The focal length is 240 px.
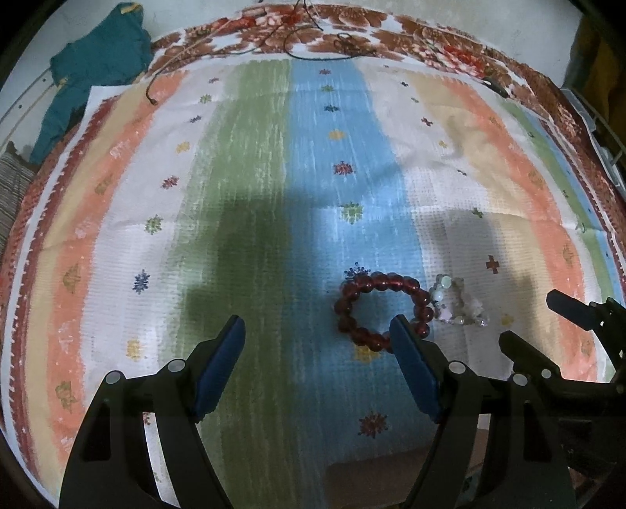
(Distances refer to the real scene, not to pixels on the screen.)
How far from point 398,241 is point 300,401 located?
0.152 metres

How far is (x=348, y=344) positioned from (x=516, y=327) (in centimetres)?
17.3

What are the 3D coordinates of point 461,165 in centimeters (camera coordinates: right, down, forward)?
(18.1, -11.7, 24.6)

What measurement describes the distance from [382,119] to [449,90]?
255 mm

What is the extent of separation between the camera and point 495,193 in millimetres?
231

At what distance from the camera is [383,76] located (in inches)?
13.37

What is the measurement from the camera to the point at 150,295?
16.9 cm

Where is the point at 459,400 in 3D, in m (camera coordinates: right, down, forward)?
(0.045, 0.045, 0.056)

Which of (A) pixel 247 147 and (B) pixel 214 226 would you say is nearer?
(B) pixel 214 226

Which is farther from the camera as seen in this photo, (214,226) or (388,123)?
(388,123)

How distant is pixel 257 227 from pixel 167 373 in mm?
151

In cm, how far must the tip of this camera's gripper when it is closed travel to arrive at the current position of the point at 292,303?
5.1

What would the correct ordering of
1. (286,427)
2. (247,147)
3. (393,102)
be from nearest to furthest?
(286,427), (247,147), (393,102)

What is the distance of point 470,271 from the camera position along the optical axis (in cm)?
19.2

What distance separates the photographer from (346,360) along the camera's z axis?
163 millimetres

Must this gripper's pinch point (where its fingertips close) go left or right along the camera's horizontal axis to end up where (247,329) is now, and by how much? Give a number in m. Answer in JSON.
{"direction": "left", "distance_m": 0.051}

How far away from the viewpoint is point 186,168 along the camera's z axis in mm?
230

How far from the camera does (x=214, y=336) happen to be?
161 millimetres

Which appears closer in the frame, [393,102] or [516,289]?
[516,289]

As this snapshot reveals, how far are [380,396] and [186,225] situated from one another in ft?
0.717

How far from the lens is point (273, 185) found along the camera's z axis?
222mm

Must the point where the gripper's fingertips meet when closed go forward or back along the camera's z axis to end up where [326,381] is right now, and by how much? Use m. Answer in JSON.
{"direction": "forward", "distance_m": 0.025}

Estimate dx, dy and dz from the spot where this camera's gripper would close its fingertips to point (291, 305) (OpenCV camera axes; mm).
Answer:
(-19, 1, 47)

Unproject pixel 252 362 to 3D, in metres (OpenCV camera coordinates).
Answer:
(-0.046, 0.075, 0.156)

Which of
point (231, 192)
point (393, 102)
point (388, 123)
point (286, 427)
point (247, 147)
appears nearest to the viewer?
point (286, 427)

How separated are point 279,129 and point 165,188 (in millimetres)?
150

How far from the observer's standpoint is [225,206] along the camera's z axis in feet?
0.690
